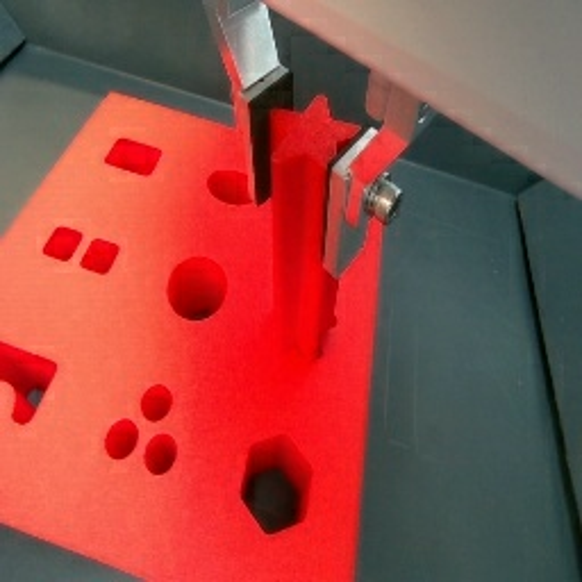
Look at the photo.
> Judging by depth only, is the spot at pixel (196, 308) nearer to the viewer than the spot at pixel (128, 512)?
no
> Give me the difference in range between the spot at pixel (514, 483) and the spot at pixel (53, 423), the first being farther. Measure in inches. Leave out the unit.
2.5
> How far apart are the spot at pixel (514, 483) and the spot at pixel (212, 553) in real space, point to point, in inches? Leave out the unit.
8.0
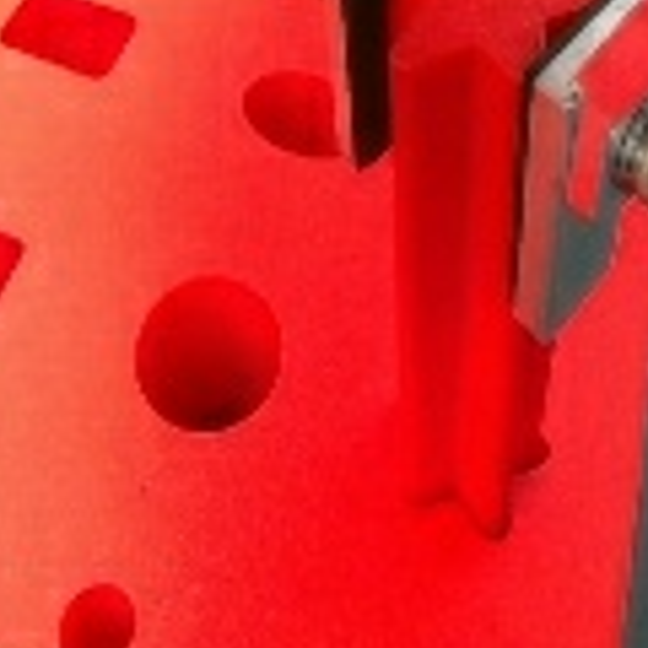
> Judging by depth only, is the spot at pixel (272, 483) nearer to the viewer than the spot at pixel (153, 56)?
yes
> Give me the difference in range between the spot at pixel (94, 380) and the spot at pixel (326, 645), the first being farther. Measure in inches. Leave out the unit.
1.2
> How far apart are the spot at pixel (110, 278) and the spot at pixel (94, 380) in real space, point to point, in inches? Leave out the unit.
0.9
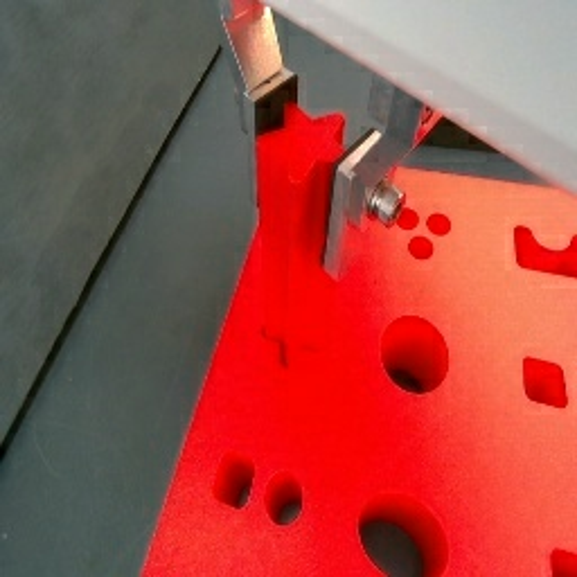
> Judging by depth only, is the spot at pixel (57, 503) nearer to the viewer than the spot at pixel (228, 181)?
yes
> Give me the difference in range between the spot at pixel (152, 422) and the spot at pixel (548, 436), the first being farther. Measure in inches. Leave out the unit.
3.1
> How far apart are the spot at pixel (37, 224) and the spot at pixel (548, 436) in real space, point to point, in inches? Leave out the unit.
13.9
